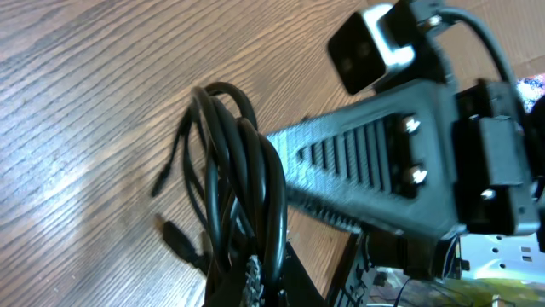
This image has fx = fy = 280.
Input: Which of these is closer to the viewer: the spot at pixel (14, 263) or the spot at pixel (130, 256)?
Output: The spot at pixel (14, 263)
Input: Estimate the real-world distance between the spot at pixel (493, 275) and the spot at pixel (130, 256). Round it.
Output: 41 centimeters
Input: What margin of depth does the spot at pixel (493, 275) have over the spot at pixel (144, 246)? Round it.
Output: 7 centimeters
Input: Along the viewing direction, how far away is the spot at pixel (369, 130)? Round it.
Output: 11 centimeters
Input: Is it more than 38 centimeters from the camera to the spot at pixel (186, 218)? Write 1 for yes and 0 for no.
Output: 0
